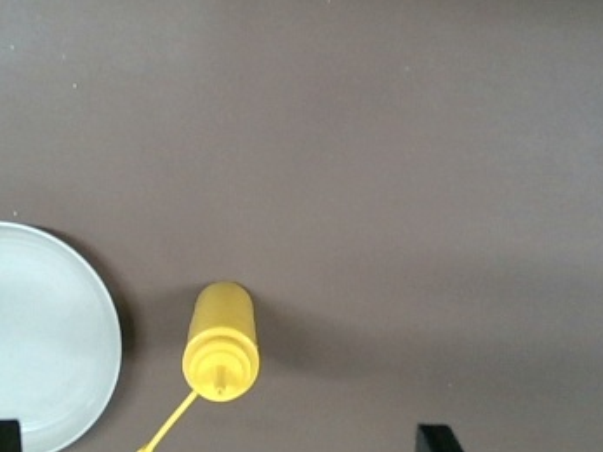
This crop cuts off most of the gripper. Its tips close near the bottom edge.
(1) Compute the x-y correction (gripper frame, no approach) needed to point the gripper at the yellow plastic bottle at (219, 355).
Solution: Left: 0.6 in, down: 2.6 in
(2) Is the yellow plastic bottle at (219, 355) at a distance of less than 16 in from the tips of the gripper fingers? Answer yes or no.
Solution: Yes
